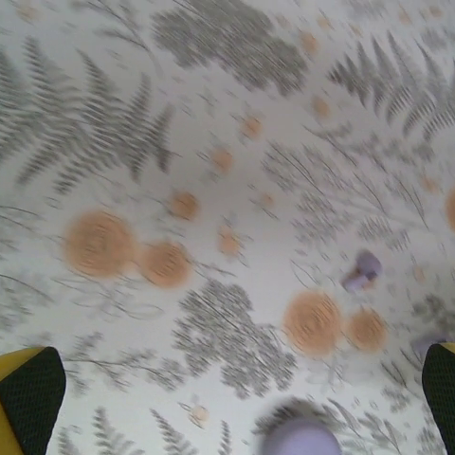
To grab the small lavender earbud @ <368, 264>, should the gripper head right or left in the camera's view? Right
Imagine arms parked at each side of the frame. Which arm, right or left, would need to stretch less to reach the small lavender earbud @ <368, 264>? Right
